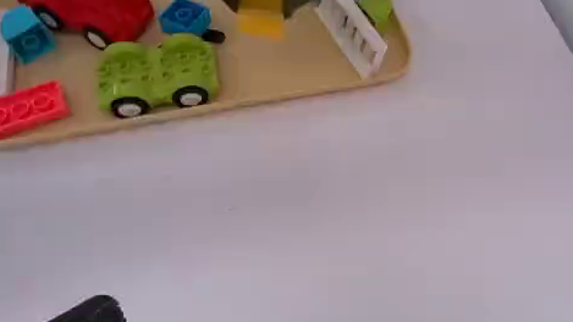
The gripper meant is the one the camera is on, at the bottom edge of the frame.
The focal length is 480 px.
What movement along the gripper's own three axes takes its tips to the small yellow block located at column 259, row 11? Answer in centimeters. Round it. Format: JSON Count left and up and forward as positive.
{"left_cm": 6, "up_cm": 1, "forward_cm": 26}
